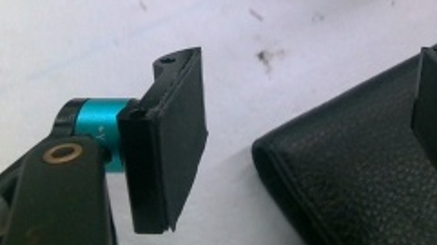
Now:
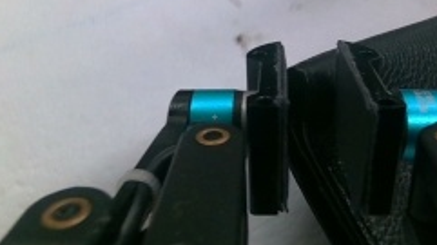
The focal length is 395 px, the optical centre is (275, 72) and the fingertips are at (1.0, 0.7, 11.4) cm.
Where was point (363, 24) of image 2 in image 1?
[389, 33]
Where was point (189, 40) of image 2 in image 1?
[211, 60]
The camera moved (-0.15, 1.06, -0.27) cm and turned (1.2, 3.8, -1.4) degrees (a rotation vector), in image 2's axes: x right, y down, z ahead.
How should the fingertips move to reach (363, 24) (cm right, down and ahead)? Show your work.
Same point in image 1: (389, 33)
Lens distortion: small
Without the rotation = (389, 33) rotated by (-1.2, -3.8, 1.4) degrees = (362, 44)
Disparity in y = 44 - 24 = 20 px
Pixels from centre = 44 - 72 = -28 px
Depth = (focal length * move down - pixels from centre * move ahead) / disparity = (395 * 1.06 - (-28) * (-0.27)) / 20 = (418.7 - 7.56) / 20 = 411.14 / 20 = 20.6 cm
Right of the camera = (x - centre x) * depth / focal length = (363 - 275) * 20.6 / 395 = 4.6 cm
Down from the camera = (y - centre y) * depth / focal length = (24 - 72) * 20.6 / 395 = -2.5 cm
From the fingertips = (right, down, depth) - fingertips = (4.6, -2.5, 20.6) - (1.0, 0.7, 11.4) = (3.6, -3.2, 9.2) cm
Would the fingertips close on that exact spot? no
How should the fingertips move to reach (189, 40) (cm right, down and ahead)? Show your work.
Same point in image 1: (211, 60)
Lens distortion: small
Without the rotation = (211, 60) rotated by (-1.2, -3.8, 1.4) degrees = (184, 66)
Disparity in y = 66 - 40 = 26 px
Pixels from centre = 66 - 72 = -6 px
Depth = (focal length * move down - pixels from centre * move ahead) / disparity = (395 * 1.06 - (-6) * (-0.27)) / 26 = (418.7 - 1.62) / 26 = 417.08 / 26 = 16.0 cm
Right of the camera = (x - centre x) * depth / focal length = (189 - 275) * 16.0 / 395 = -3.5 cm
Down from the camera = (y - centre y) * depth / focal length = (40 - 72) * 16.0 / 395 = -1.3 cm
From the fingertips = (right, down, depth) - fingertips = (-3.5, -1.3, 16.0) - (1.0, 0.7, 11.4) = (-4.5, -2.0, 4.6) cm
Would the fingertips close on that exact spot? no
